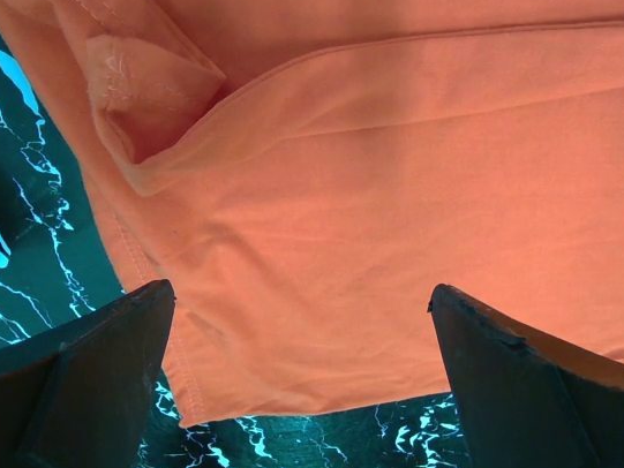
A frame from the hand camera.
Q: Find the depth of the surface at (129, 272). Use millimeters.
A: I'd say 235 millimeters.
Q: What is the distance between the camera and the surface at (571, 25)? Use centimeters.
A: About 17.0 centimeters.
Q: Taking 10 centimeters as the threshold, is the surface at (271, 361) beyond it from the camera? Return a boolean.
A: true
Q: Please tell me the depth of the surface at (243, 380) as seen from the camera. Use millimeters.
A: Depth: 286 millimeters.
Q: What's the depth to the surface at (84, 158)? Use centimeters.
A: That's 17.2 centimeters.
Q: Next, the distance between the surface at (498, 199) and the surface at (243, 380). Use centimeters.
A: Around 18.7 centimeters.
